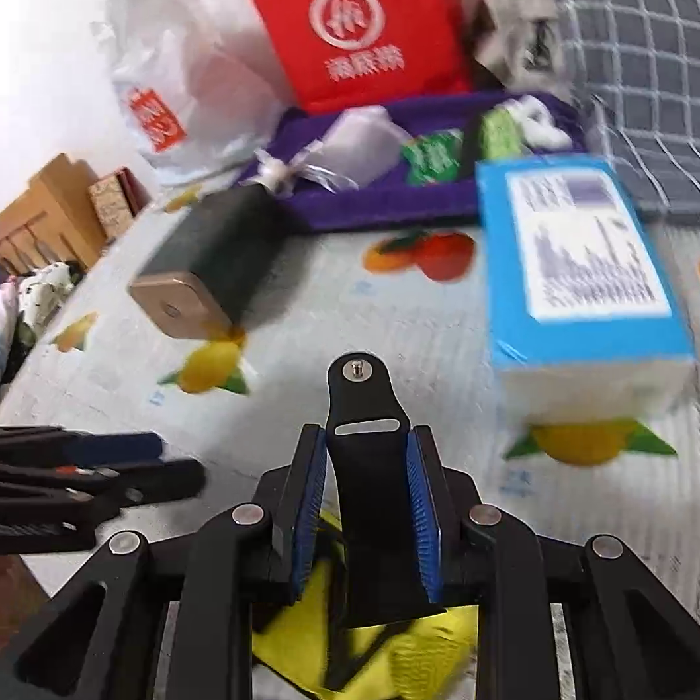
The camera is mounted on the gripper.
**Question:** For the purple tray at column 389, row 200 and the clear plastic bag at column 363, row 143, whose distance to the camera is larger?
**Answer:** The clear plastic bag is the more distant one.

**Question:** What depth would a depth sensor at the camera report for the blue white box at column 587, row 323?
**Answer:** Looks like 14.6 cm.

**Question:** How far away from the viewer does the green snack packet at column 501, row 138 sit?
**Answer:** 28.2 cm.

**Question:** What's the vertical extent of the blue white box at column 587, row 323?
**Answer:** I'd say 6.0 cm.

